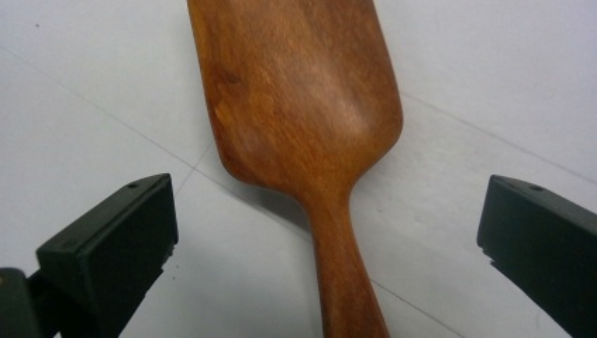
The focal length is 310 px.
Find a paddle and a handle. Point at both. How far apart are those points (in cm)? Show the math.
Paddle: at (302, 89), depth: about 12.4 cm
Handle: at (351, 313), depth: about 11.4 cm
Difference across the image: about 8.8 cm
Depth difference = 12.4 - 11.4 = 1.0 cm
Distance = sqrt(difference across the image^2 + depth difference^2) = sqrt(8.8^2 + 1.0^2) = 8.9 cm
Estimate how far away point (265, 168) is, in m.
0.125
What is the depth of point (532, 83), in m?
0.158
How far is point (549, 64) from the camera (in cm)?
16.0
